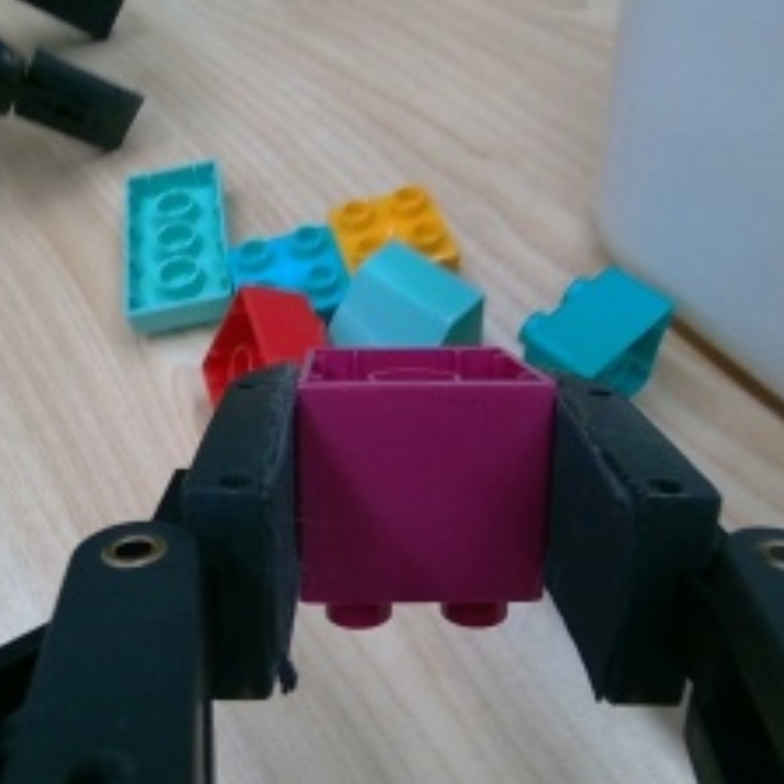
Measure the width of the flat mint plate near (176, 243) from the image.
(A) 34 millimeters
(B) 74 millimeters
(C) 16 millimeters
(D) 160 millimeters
A
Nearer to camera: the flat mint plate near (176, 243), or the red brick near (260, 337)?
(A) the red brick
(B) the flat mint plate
A
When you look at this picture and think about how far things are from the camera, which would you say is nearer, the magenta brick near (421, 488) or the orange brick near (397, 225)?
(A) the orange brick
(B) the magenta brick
B
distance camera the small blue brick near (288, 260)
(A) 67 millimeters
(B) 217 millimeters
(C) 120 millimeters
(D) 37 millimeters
B
